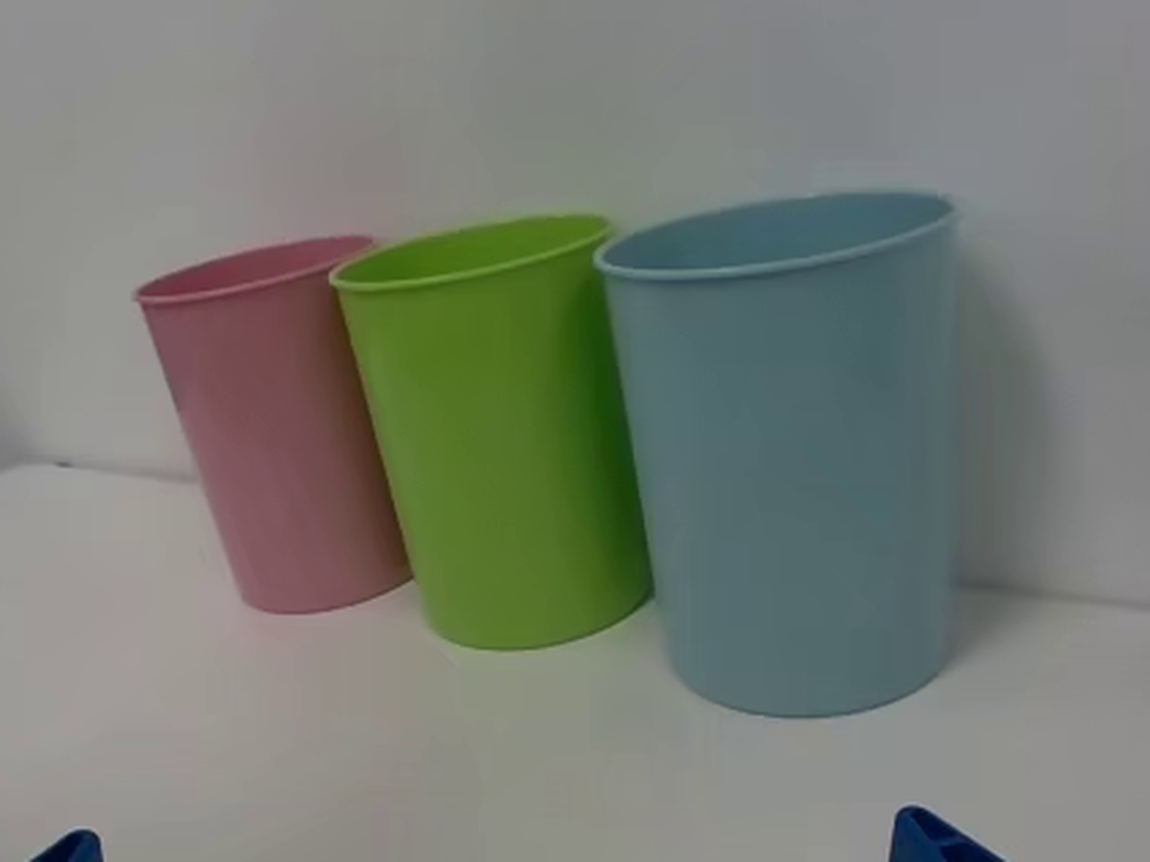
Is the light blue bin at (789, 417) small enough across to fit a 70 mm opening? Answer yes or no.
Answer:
No.
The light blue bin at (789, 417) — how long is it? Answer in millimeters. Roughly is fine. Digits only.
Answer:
267
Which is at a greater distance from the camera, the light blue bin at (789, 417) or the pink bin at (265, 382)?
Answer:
pink bin
